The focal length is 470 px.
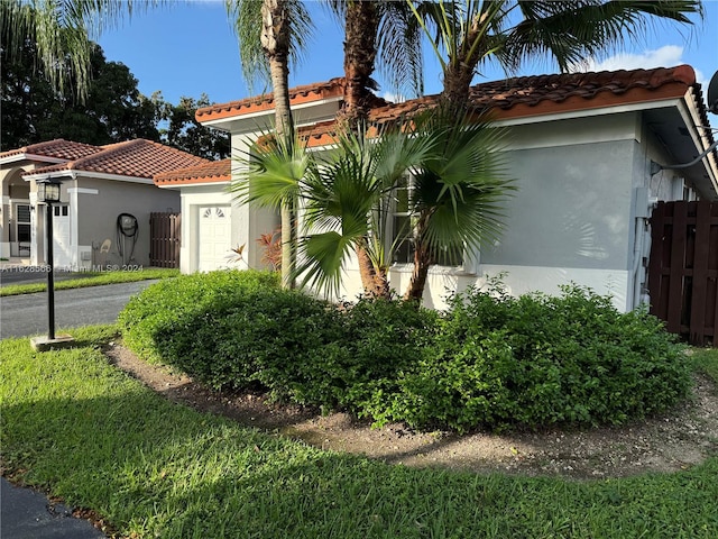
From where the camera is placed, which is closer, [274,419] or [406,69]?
[274,419]

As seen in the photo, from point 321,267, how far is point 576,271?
159 inches

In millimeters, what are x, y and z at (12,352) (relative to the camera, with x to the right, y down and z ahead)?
(-4765, 1135, 6473)

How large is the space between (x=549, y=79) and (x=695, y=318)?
4776mm

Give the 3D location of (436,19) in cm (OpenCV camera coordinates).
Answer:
(121, -386, 727)

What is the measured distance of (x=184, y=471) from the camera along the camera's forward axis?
335 cm

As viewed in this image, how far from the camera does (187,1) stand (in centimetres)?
581

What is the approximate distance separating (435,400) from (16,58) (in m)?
5.43

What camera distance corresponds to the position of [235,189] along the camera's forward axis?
5.65m

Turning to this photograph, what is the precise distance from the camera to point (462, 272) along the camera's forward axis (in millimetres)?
7758

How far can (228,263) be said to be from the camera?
491 inches

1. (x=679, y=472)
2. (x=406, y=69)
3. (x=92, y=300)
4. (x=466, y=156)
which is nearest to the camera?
(x=679, y=472)

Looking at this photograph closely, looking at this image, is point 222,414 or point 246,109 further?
point 246,109

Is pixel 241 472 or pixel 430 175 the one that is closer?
pixel 241 472

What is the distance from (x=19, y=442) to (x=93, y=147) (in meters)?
20.5

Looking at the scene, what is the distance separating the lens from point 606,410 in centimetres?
410

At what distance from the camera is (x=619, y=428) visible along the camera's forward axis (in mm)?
4211

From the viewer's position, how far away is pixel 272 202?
538 centimetres

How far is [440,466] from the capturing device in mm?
3613

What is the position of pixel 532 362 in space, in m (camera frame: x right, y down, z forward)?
(1.54, 0.82, 4.16)

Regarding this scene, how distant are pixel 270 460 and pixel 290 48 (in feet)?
21.7

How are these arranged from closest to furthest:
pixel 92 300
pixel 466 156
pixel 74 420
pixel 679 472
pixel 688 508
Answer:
pixel 688 508 < pixel 679 472 < pixel 74 420 < pixel 466 156 < pixel 92 300

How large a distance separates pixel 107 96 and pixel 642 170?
33.9 metres
